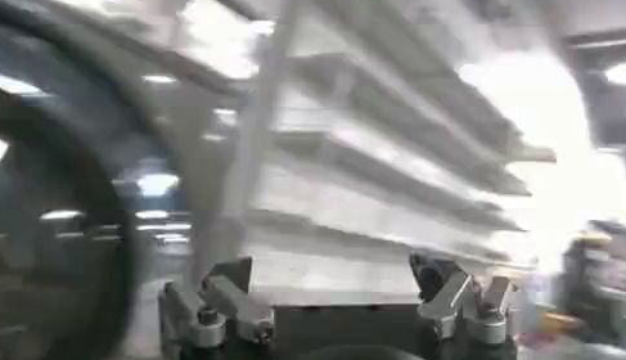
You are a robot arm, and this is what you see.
1. what is distance of point (259, 149) to the camera
Measure in m.
1.80 metres.
2. From where the camera sits, does point (463, 14) lie nearer than point (293, 284)?
Nope.
3. Now find how far point (463, 14) is from point (291, 86). Measure in m.
1.99 metres.
4. Along the viewing direction, how far away is point (311, 296)? Measure in m.
2.12 metres.
5. Report the depth value at point (431, 4). Measure in m.
2.81 metres.
